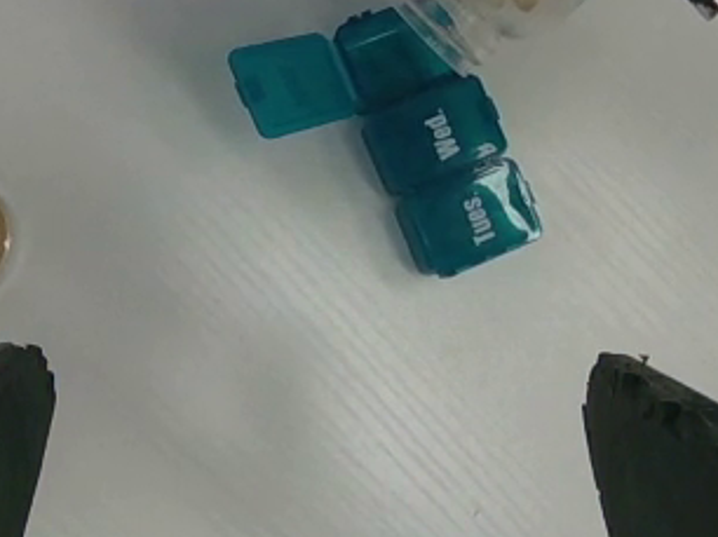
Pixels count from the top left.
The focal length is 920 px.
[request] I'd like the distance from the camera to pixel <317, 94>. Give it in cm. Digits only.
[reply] 27.9
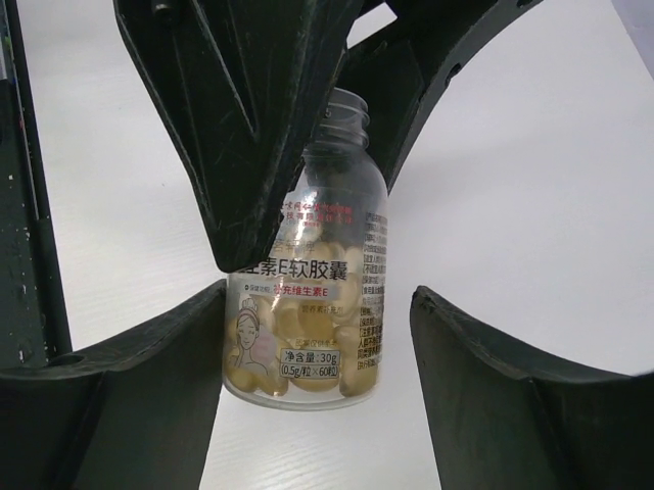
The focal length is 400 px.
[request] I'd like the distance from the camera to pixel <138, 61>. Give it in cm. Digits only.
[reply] 10.3
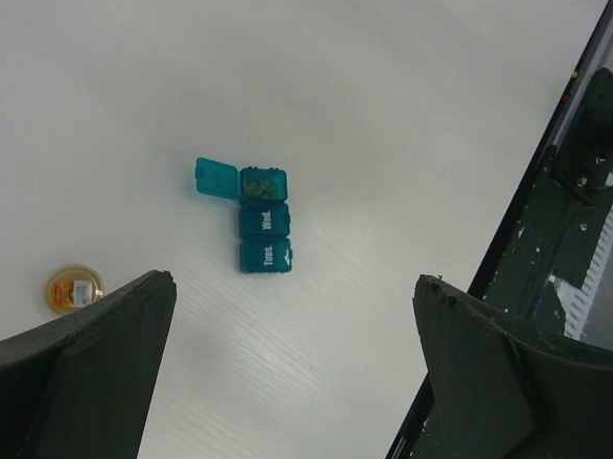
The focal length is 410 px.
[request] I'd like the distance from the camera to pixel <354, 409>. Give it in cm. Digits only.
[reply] 34.9
